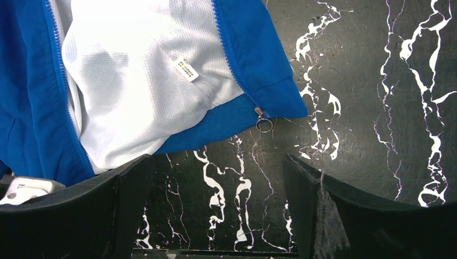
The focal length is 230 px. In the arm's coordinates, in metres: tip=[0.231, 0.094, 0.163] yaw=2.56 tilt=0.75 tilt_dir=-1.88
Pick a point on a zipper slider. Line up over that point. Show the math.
Zipper slider: pixel (261, 120)
Spot straight below the gripper: (250, 128)
Offset right in the picture ≈ 0.013 m
Offset up in the picture ≈ 0.011 m
Picture right, in the arm's axes = (cos(yaw), sin(yaw)) = (cos(2.56), sin(2.56)) = (-0.836, 0.549)
Picture up, in the arm's axes = (-sin(yaw), cos(yaw)) = (-0.549, -0.836)
Move = offset right × picture right + offset up × picture up = 0.013 × (-0.836, 0.549) + 0.011 × (-0.549, -0.836) = (-0.017, -0.002) m
Goal = tip + move = (0.231, 0.094) + (-0.017, -0.002) = (0.214, 0.092) m
Distance to move = √((-0.017)² + (-0.002)²) = 0.017 m
Lined up already (within 0.02 m)? 0.017 < 0.02, so yes
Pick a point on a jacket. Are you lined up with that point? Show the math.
Jacket: pixel (137, 77)
Spot straight below the gripper: (250, 128)
Offset right in the picture ≈ -0.098 m
Offset up in the picture ≈ 0.059 m
Picture right, in the arm's axes = (cos(yaw), sin(yaw)) = (cos(2.56), sin(2.56)) = (-0.836, 0.549)
Picture up, in the arm's axes = (-sin(yaw), cos(yaw)) = (-0.549, -0.836)
Move = offset right × picture right + offset up × picture up = -0.098 × (-0.836, 0.549) + 0.059 × (-0.549, -0.836) = (0.050, -0.103) m
Goal = tip + move = (0.231, 0.094) + (0.050, -0.103) = (0.281, -0.009) m
Distance to move = √(0.050² + (-0.103)²) = 0.114 m
Lined up (within 0.02 m)? 0.114 ≥ 0.02, so no
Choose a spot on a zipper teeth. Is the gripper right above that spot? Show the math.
Zipper teeth: pixel (69, 115)
Spot straight below the gripper: (250, 128)
Offset right in the picture ≈ -0.227 m
Offset up in the picture ≈ 0.017 m
Picture right, in the arm's axes = (cos(yaw), sin(yaw)) = (cos(2.56), sin(2.56)) = (-0.836, 0.549)
Picture up, in the arm's axes = (-sin(yaw), cos(yaw)) = (-0.549, -0.836)
Move = offset right × picture right + offset up × picture up = -0.227 × (-0.836, 0.549) + 0.017 × (-0.549, -0.836) = (0.180, -0.139) m
Goal = tip + move = (0.231, 0.094) + (0.180, -0.139) = (0.411, -0.045) m
Distance to move = √(0.180² + (-0.139)²) = 0.227 m
Lined up (within 0.02 m)? 0.227 ≥ 0.02, so no
